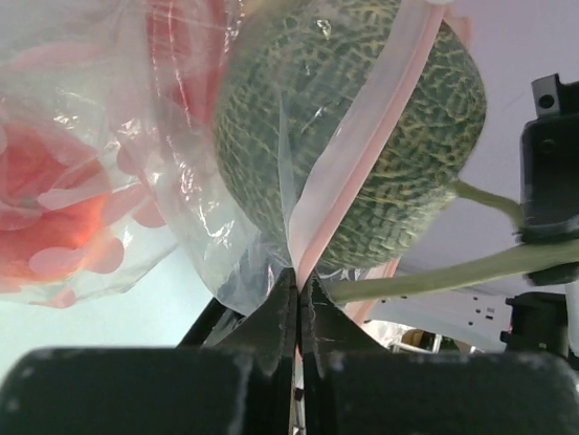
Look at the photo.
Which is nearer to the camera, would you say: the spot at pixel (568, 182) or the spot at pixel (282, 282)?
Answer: Closer: the spot at pixel (282, 282)
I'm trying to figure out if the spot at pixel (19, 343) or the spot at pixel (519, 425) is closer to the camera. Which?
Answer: Closer: the spot at pixel (519, 425)
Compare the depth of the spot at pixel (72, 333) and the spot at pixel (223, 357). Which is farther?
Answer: the spot at pixel (72, 333)
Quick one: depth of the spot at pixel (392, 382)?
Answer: 1.2 in.
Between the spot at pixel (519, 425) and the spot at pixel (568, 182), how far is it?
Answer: My estimate is 6.5 in.
